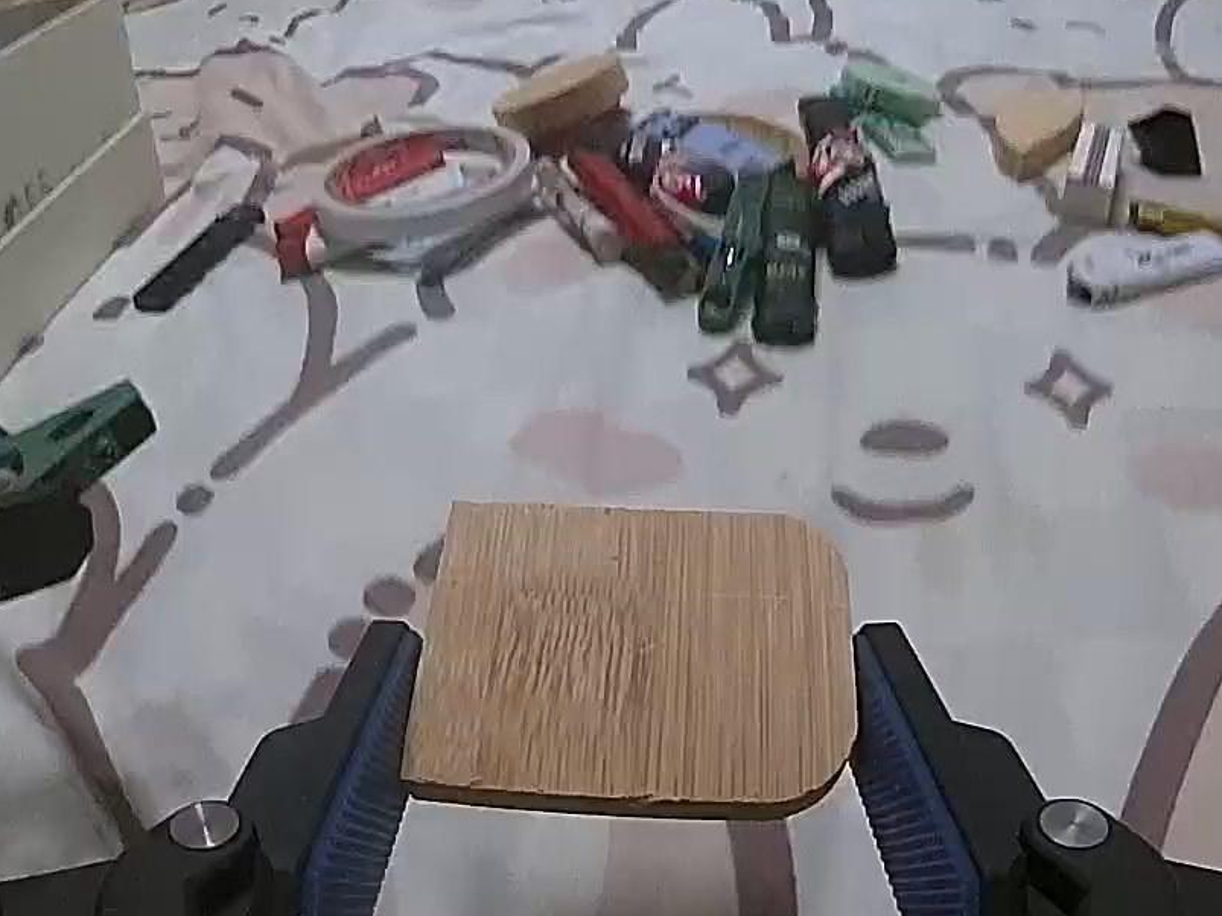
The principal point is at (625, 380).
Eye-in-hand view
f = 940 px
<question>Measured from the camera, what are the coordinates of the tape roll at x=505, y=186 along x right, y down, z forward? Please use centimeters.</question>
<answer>(-5.0, -8.5, 35.4)</answer>
